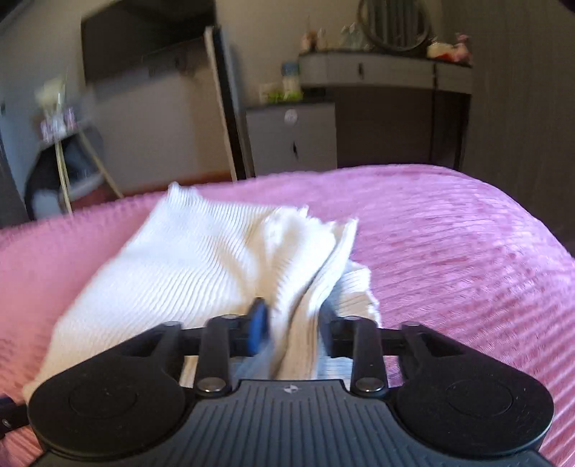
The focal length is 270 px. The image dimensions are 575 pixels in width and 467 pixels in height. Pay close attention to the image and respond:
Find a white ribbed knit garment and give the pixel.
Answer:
[201, 273]

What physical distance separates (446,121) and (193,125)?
1526 mm

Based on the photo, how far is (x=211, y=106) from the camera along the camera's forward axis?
140.0 cm

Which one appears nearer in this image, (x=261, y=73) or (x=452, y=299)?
(x=452, y=299)

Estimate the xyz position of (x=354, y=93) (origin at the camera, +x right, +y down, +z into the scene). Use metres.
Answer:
(0.348, -0.830, 1.277)

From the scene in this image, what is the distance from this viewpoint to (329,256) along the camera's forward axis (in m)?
0.168

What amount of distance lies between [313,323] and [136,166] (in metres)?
1.885

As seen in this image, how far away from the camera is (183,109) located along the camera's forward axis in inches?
54.93

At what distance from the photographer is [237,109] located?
3.969 feet

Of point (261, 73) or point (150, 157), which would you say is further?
point (150, 157)

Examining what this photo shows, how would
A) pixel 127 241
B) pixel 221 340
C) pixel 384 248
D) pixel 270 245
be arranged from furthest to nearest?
pixel 127 241
pixel 384 248
pixel 270 245
pixel 221 340

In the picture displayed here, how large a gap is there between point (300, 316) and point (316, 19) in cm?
153.5

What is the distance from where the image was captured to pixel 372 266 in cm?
22.3

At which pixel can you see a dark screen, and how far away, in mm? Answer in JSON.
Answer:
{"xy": [144, 40], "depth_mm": 1043}

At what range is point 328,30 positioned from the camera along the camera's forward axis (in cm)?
107.5

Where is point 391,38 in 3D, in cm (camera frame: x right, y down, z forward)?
(55.4, -113.9, 108.5)

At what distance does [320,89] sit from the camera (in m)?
1.105

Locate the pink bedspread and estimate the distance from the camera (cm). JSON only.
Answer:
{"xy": [449, 252], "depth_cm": 22.2}

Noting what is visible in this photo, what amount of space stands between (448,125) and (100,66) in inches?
85.33

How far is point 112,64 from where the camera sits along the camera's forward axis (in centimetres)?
108.8
